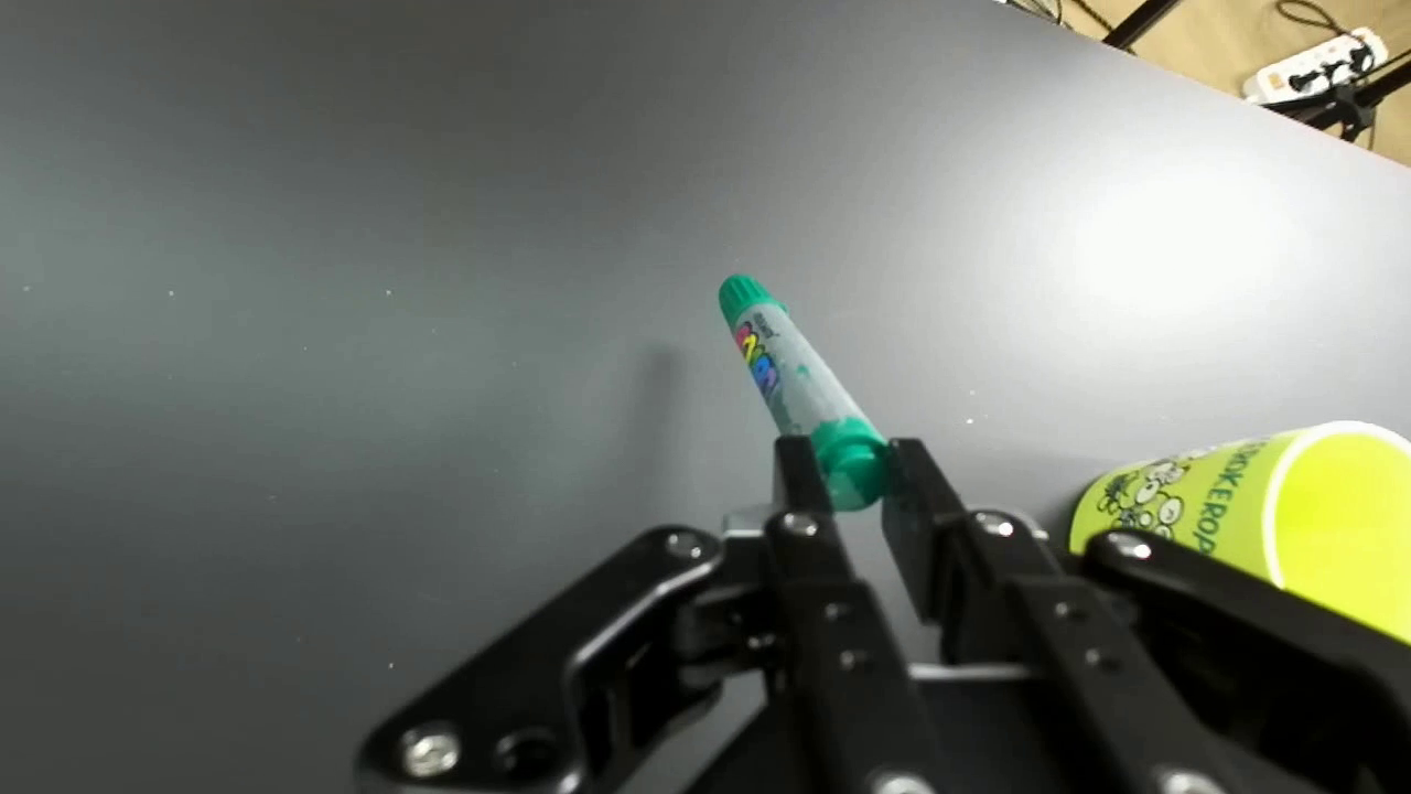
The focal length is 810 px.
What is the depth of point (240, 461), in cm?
27.5
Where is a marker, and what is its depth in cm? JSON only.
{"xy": [805, 379], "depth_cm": 20.2}
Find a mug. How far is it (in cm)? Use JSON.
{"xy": [1240, 497], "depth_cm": 27.5}
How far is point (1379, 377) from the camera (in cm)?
40.7
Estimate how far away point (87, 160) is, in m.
0.284
